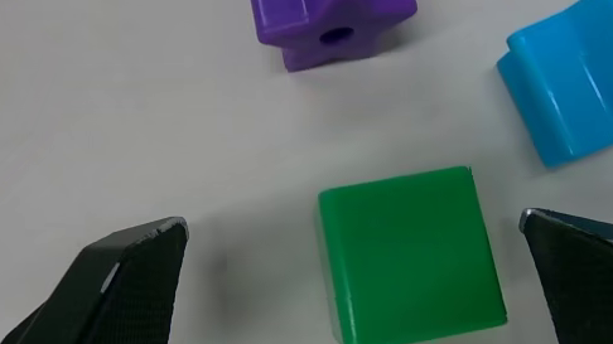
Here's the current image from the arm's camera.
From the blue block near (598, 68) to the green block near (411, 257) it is 2 inches.
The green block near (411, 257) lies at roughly 4 inches from the camera.
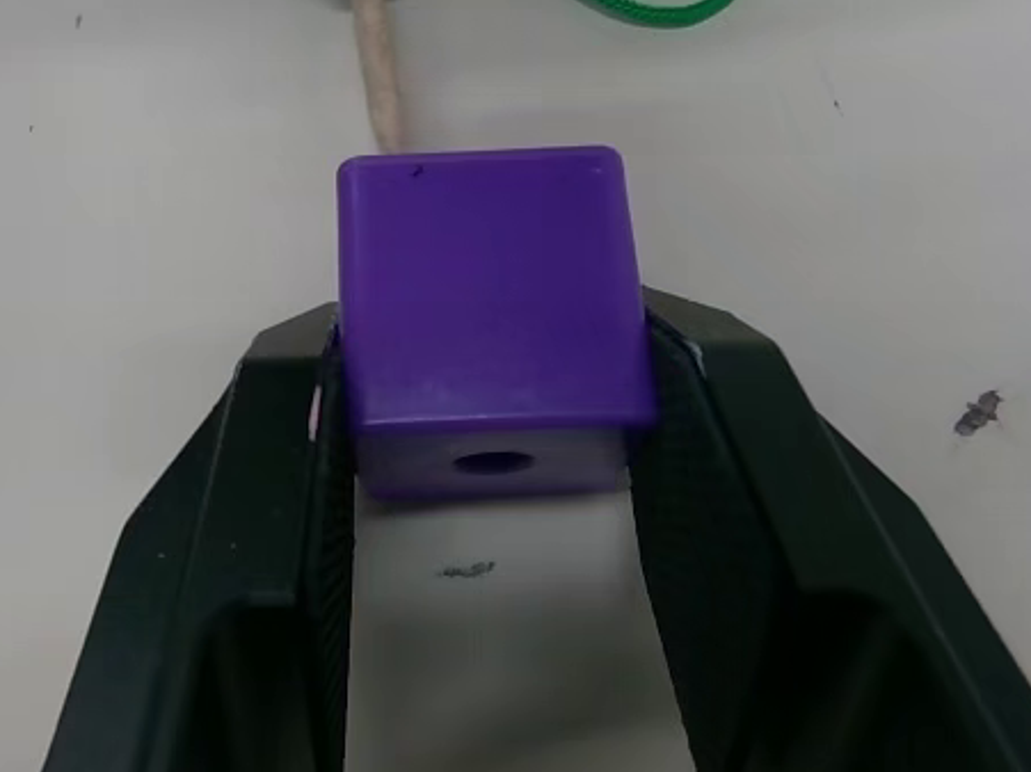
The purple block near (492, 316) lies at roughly 3 inches from the camera.
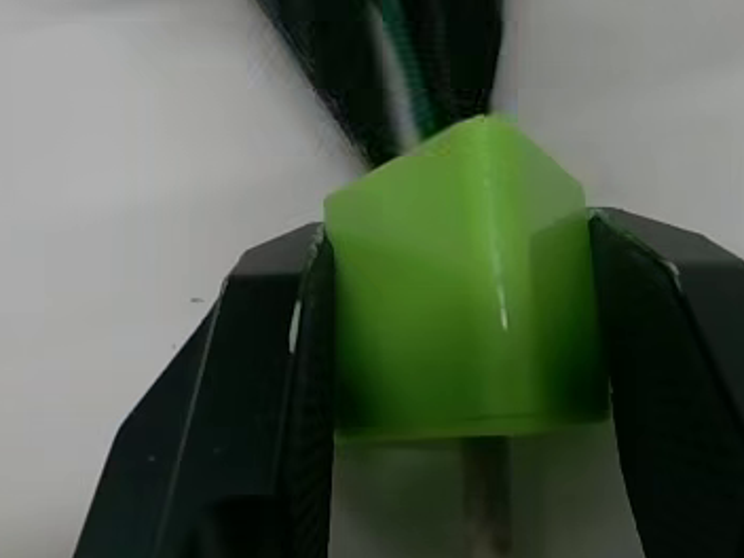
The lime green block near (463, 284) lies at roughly 3 inches from the camera.
